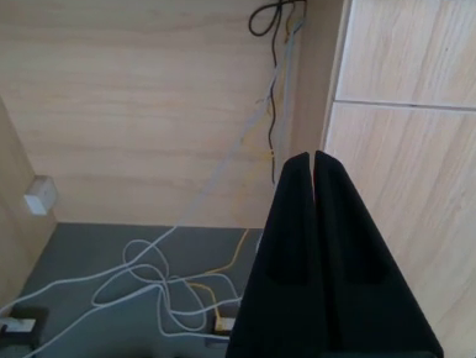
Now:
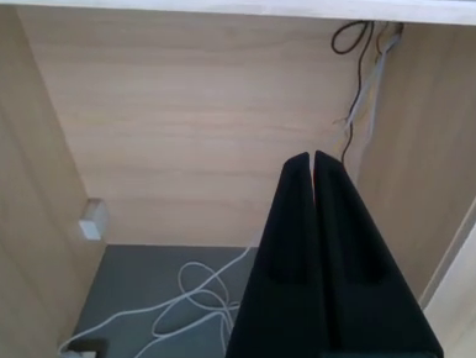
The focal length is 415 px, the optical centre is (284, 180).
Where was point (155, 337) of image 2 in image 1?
[94, 306]
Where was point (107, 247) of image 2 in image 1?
[58, 225]
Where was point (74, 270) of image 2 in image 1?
[18, 242]
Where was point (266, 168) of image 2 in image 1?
[200, 147]
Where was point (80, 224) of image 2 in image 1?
[25, 198]
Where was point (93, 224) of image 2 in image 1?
[37, 199]
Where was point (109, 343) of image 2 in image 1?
[49, 312]
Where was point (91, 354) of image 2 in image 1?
[31, 321]
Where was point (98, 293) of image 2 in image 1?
[43, 265]
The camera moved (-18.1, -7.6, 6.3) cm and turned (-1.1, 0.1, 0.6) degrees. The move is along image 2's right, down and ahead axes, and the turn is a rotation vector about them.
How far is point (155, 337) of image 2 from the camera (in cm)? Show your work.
Same point in image 1: (94, 306)
Lens distortion: small
Corrected for the turn = (94, 306) rotated by (1.1, -0.1, -0.6) degrees = (95, 299)
Shift in x = 95 - 155 = -60 px
Pixels from centre = 95 - 284 = -189 px
Depth = (focal length × move right - pixels from centre × move ahead) / shift = (415 × (-18.1) - (-189) × 6.3) / (-60) = (-7511.5 - (-1190.7)) / (-60) = -6320.8 / (-60) = 105.3 cm
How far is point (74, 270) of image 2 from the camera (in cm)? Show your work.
Same point in image 1: (18, 242)
Lens distortion: small
Corrected for the turn = (18, 242) rotated by (1.1, -0.1, -0.6) degrees = (18, 237)
Shift in x = 18 - 74 = -56 px
Pixels from centre = 18 - 284 = -266 px
Depth = (focal length × move right - pixels from centre × move ahead) / shift = (415 × (-18.1) - (-266) × 6.3) / (-56) = (-7511.5 - (-1675.8)) / (-56) = -5835.7 / (-56) = 104.2 cm
